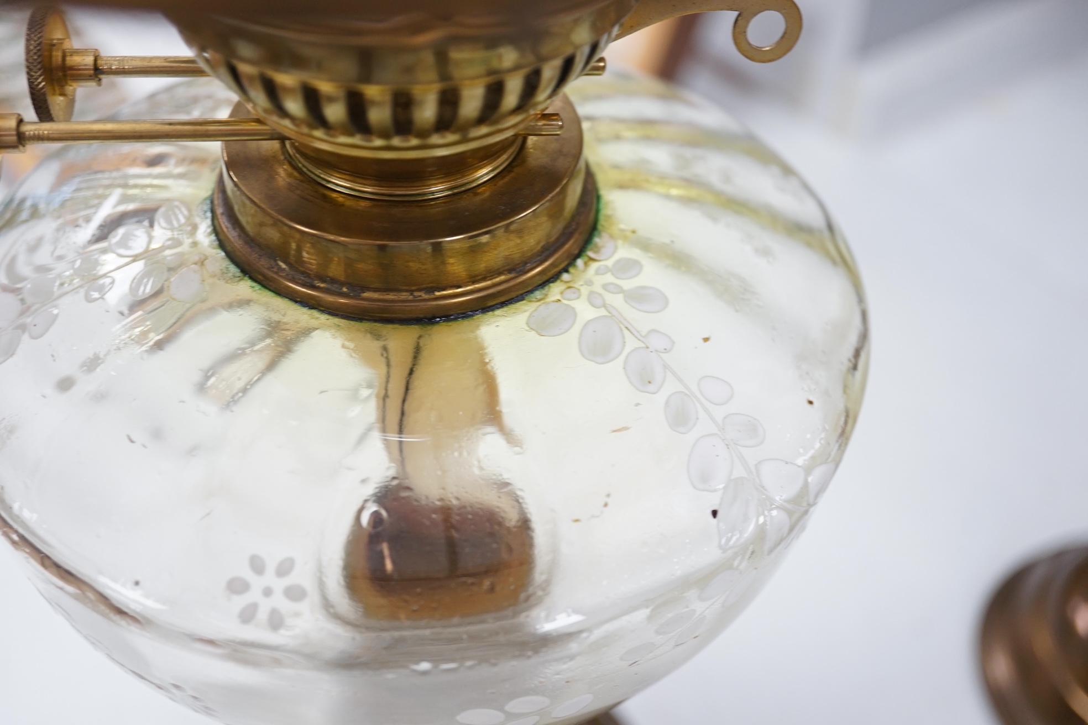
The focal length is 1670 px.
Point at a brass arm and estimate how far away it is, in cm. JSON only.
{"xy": [144, 66], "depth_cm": 30.5}
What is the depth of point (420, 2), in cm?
22.4
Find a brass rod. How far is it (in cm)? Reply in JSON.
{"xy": [147, 131], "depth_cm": 29.2}
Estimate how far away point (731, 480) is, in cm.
30.7
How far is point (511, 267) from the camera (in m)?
0.300
